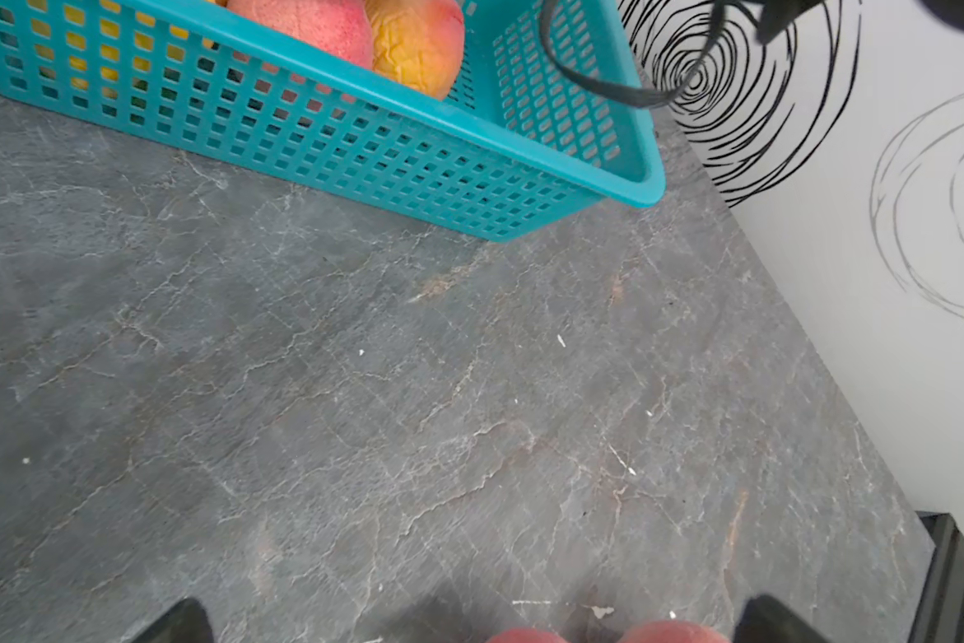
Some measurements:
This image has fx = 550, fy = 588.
Figure out whether the turquoise basket at (285, 124) lies left or right of the hand.

Left

Along the gripper frame's vertical axis, how far is the turquoise basket at (285, 124) from where the gripper points?

Up by 4.5 cm

Along the tool's pointing axis, how far past the tip is the turquoise basket at (285, 124)?

About 19.5 cm

